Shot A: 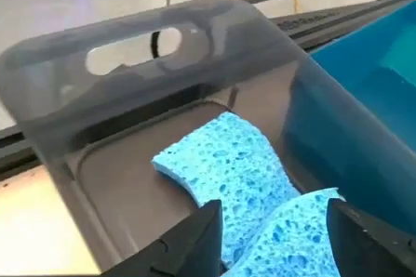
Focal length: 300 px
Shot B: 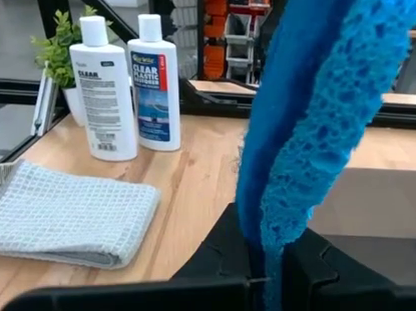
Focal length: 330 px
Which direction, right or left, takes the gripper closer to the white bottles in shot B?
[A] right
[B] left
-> B
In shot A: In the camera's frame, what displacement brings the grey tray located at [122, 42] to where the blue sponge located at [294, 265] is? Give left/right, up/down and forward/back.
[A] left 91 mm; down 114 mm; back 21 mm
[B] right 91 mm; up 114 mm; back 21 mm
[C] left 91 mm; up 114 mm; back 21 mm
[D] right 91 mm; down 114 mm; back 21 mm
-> D
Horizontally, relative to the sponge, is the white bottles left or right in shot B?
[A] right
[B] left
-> B
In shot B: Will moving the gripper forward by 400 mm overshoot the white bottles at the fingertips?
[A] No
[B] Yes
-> B
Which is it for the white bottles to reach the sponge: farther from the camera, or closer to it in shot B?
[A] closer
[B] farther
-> A
